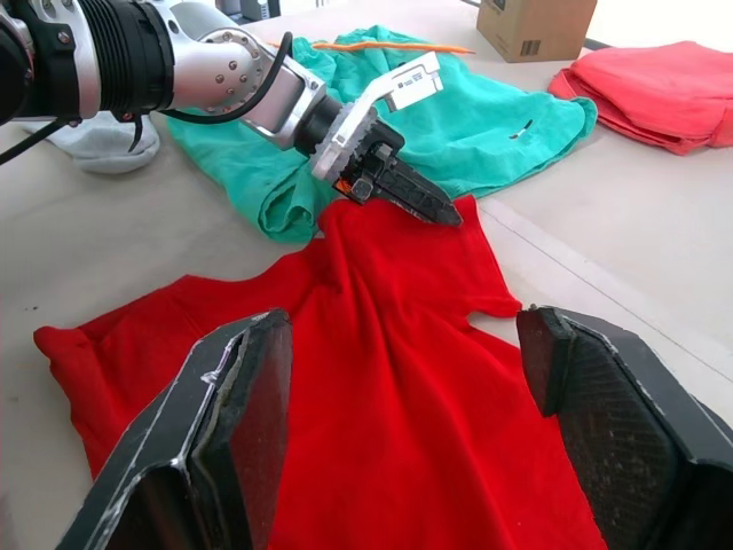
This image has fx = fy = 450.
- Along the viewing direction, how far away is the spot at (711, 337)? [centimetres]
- about 28.5 centimetres
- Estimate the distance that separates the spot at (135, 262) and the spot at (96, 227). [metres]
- about 0.061 metres
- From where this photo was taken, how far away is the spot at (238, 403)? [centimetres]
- about 6.4 centimetres
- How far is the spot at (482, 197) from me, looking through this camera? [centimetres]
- about 38.2 centimetres
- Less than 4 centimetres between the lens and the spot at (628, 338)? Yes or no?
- no
